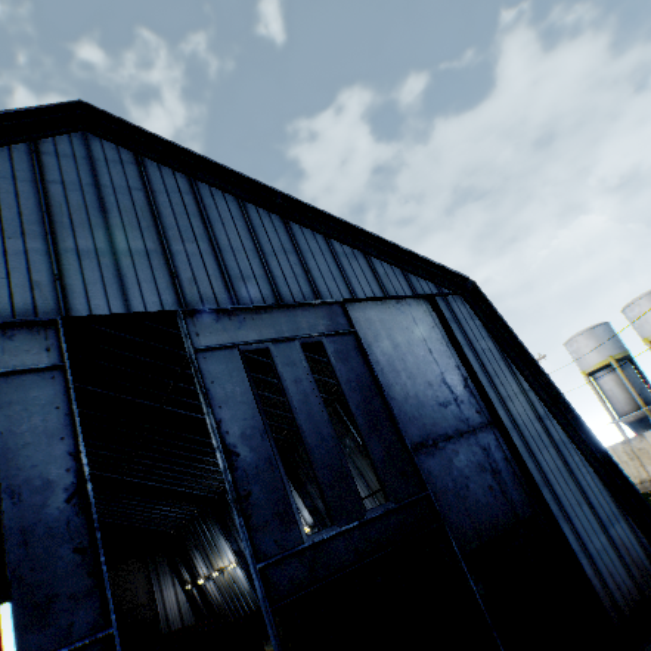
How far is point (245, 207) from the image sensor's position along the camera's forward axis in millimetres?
13615

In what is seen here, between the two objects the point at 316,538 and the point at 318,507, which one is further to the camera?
the point at 318,507

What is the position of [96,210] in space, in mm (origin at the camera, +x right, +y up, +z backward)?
(-5350, 2698, -11089)

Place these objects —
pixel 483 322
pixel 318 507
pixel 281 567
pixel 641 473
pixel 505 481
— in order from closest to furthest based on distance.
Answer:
pixel 281 567, pixel 505 481, pixel 483 322, pixel 318 507, pixel 641 473

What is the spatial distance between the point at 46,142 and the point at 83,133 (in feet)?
3.35

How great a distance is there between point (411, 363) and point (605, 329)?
3464cm

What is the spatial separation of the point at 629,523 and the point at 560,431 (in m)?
3.22

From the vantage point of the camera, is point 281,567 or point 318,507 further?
point 318,507

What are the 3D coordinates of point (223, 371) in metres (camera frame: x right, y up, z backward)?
(-2.19, -0.99, -10.24)

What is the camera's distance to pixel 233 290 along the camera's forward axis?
1179 centimetres

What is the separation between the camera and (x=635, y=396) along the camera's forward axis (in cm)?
3801

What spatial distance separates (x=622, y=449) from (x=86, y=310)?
36.5 m

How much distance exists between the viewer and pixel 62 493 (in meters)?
7.67

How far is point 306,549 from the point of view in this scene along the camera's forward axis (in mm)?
9046

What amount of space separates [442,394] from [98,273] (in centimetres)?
931

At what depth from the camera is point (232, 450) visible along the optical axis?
9390mm

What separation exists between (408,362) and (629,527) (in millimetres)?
8522

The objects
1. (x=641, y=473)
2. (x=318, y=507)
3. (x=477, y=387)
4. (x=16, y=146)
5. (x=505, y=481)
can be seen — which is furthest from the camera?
(x=641, y=473)

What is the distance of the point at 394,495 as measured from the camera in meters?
10.6

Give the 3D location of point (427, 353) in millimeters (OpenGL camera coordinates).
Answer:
(3036, -832, -13994)

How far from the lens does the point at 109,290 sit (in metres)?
10.2

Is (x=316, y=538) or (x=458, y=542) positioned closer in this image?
(x=316, y=538)

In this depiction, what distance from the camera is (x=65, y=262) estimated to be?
10.0 metres
